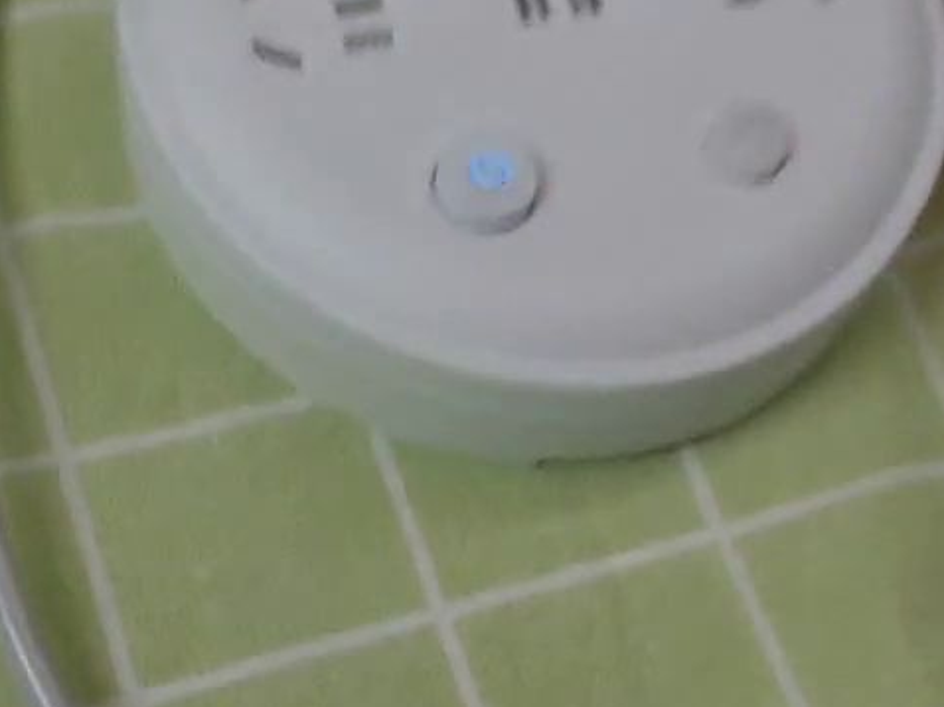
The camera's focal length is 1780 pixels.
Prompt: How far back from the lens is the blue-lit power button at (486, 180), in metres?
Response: 0.26 m

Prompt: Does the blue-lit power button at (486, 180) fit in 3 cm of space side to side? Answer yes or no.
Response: Yes

